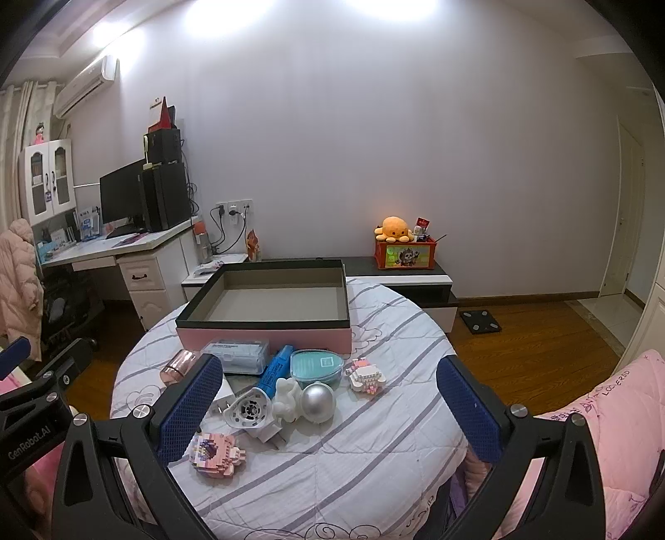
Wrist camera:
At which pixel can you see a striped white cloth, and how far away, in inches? x=345, y=457, 8.7 inches
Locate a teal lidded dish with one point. x=316, y=367
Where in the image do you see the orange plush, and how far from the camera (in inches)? x=395, y=228, 51.4 inches
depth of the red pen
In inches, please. Not found
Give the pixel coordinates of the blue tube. x=277, y=369
